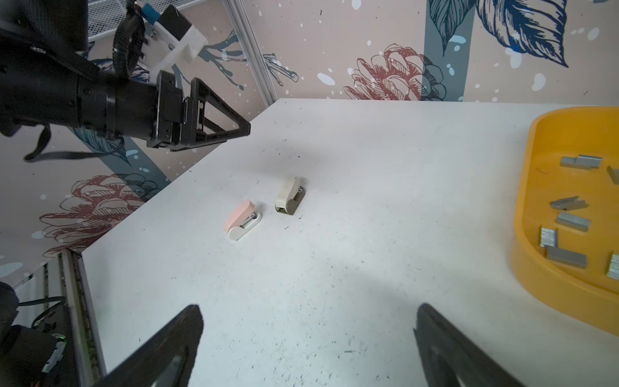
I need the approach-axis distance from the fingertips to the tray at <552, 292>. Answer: Roughly 2.5 in
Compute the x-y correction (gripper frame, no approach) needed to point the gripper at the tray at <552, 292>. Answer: Right: 8.2 in, down: 2.6 in
